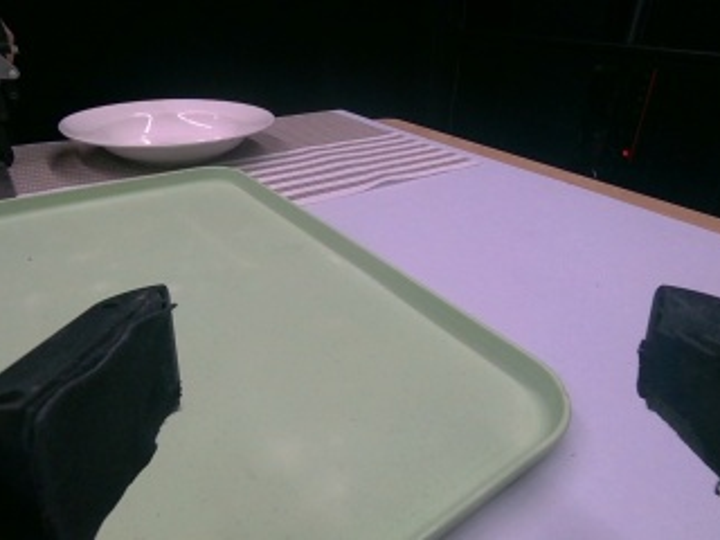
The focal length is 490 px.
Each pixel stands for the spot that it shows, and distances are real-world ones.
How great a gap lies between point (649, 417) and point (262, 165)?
408 mm

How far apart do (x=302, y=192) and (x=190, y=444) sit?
0.936 ft

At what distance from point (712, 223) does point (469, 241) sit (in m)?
0.224

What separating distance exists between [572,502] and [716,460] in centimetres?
11.1

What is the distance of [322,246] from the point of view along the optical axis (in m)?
0.337

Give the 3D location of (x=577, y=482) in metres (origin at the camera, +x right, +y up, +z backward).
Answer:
(0.081, -0.080, -0.180)

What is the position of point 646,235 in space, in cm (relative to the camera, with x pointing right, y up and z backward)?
(22.7, 2.7, -38.1)

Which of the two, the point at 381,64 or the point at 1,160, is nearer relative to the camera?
the point at 1,160

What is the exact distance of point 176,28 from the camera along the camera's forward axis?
72.0 centimetres

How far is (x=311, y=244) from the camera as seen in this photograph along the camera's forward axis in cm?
34.0

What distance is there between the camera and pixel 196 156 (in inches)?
18.90

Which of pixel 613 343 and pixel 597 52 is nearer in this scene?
pixel 613 343

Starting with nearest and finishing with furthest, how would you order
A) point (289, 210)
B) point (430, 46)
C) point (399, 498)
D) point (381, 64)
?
point (399, 498) < point (289, 210) < point (381, 64) < point (430, 46)

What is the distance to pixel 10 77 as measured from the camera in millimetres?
409

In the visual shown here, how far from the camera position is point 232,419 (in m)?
0.200

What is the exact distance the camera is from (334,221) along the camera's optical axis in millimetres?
385

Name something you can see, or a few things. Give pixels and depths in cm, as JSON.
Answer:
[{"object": "plate", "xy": [165, 127], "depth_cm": 57.5}, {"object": "bare green tray", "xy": [228, 338], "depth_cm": 24.6}]

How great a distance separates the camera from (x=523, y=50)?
3.700ft
